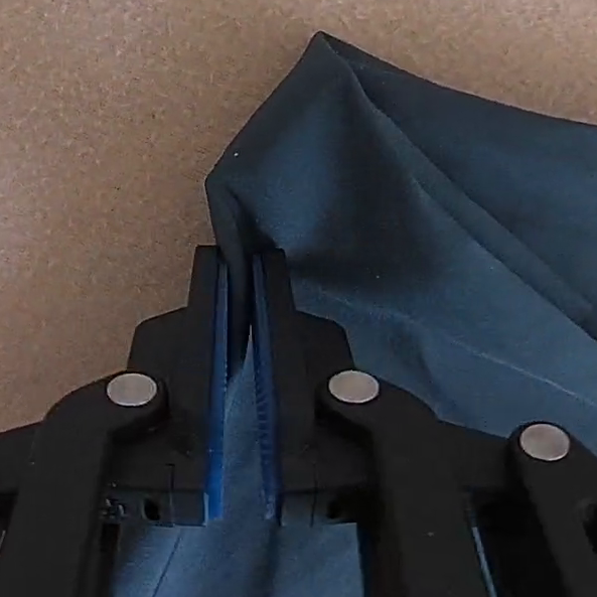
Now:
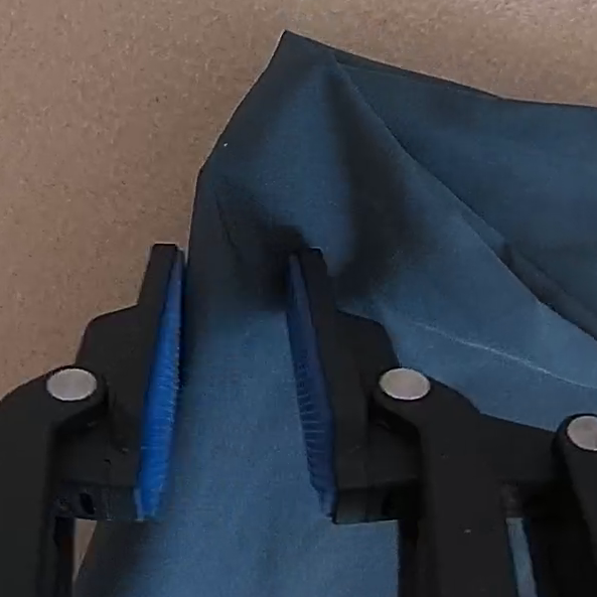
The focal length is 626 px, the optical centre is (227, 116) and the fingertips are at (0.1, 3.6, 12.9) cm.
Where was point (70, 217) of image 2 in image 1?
[50, 251]
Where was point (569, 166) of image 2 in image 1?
out of view
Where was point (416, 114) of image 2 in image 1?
[456, 130]
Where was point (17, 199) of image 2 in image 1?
out of view
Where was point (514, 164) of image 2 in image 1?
[555, 186]
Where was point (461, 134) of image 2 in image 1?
[502, 153]
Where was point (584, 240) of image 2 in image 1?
out of view
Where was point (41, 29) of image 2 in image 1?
[16, 29]
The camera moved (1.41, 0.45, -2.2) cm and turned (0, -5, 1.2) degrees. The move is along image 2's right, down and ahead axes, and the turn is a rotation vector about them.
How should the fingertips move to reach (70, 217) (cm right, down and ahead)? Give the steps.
In image 1: (50, 251)
Lens distortion: small
Corrected for the turn = (50, 251) rotated by (0, 5, -1.2) degrees = (110, 251)
Disparity in x = 110 - 70 = 40 px
Pixels from centre = 110 - 227 = -117 px
Depth = (focal length · move right - pixels from centre · move ahead) / disparity = (626 · 1.41 - (-117) · (-2.2)) / 40 = (882.66 - 257.4) / 40 = 625.26 / 40 = 15.6 cm
Right of the camera ≈ -4.1 cm
Down from the camera ≈ 2.6 cm
Offset = (right, down, depth) - fingertips = (-4.1, 2.6, 15.6) - (0.1, 3.6, 12.9) = (-4.2, -1.0, 2.7) cm
Between the fingers? no
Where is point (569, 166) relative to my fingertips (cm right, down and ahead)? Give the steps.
In image 1: out of view, so can't triangulate
Depth ≈ 13.9 cm
Right of the camera ≈ 8.5 cm
Down from the camera ≈ 1.3 cm
Offset = (right, down, depth) - fingertips = (8.5, 1.3, 13.9) - (0.1, 3.6, 12.9) = (8.4, -2.3, 1.0) cm
Between the fingers? no
